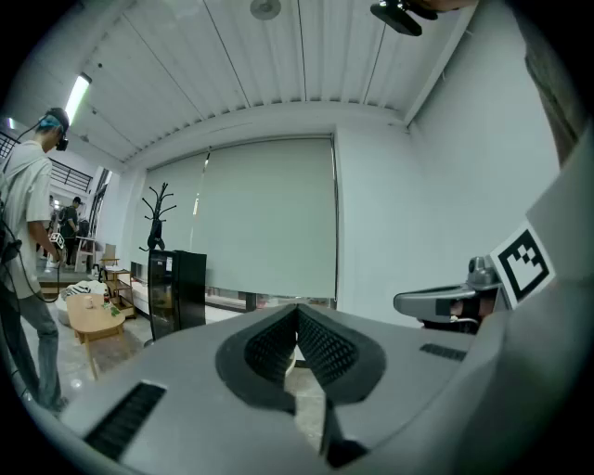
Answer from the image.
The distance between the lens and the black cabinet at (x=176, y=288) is 86 centimetres.
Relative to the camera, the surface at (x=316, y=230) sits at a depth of 141 centimetres.
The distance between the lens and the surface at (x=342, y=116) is 133 centimetres.
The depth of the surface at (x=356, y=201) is 121 centimetres.
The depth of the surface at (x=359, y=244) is 116 centimetres.
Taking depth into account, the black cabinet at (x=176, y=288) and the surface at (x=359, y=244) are 155 centimetres apart.
